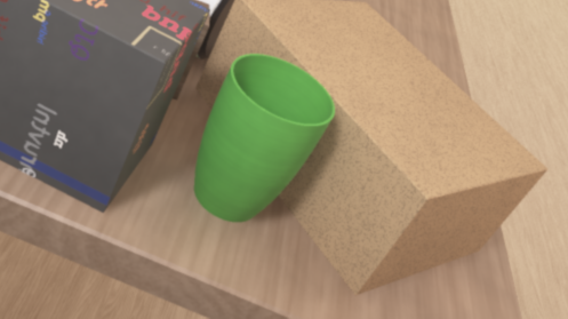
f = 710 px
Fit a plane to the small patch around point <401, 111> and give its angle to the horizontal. About 0 degrees
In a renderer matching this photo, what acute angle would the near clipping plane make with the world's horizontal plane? About 56 degrees
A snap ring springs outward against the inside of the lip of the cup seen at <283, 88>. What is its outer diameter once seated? About 0.07 meters
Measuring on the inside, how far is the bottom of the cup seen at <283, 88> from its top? About 0.09 meters
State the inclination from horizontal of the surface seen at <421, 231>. About 90 degrees
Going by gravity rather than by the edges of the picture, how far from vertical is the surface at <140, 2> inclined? About 90 degrees
